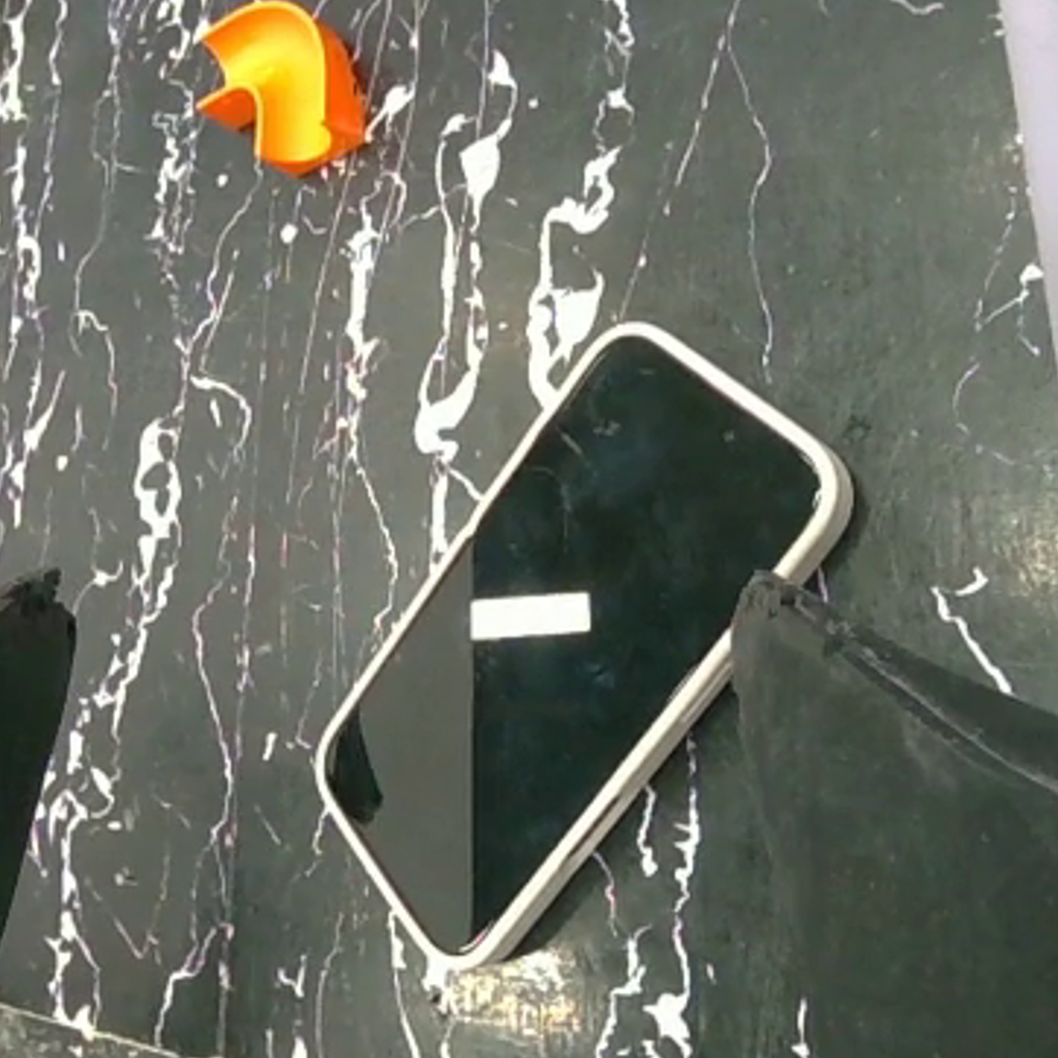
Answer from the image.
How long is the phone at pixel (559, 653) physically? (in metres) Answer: ~0.15 metres
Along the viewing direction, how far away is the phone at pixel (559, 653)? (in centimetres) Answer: ~27 centimetres
